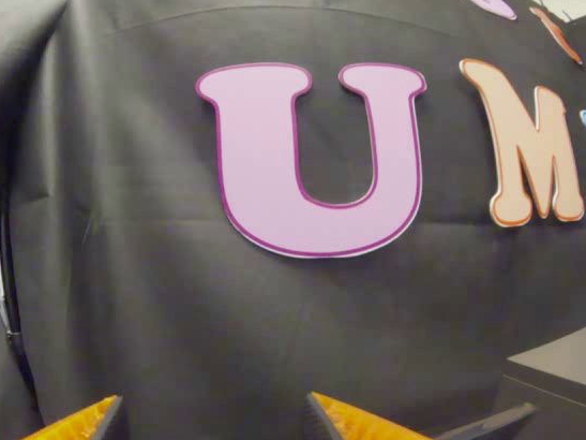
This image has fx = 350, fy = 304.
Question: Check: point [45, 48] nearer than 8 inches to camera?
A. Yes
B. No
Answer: B.

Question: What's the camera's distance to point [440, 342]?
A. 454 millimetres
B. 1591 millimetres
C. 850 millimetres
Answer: A.

